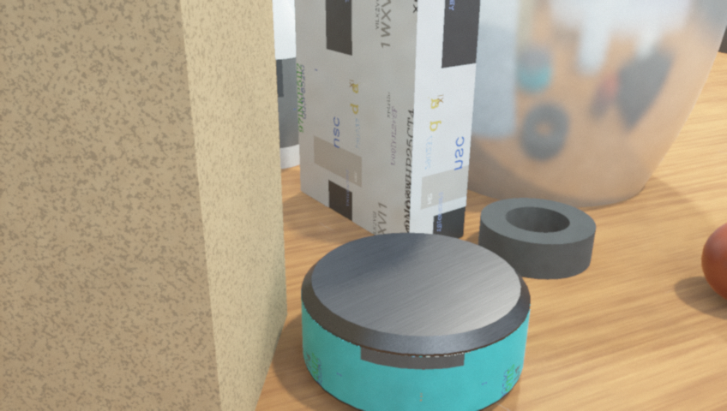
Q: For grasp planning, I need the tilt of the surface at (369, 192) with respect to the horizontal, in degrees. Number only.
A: 90
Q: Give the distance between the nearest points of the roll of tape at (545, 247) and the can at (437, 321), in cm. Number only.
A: 4.1
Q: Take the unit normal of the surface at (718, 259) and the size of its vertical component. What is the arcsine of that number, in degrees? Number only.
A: 13
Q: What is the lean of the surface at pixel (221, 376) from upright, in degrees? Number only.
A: 1
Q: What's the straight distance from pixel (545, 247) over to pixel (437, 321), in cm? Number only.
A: 11.0
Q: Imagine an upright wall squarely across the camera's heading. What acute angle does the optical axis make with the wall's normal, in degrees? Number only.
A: 23
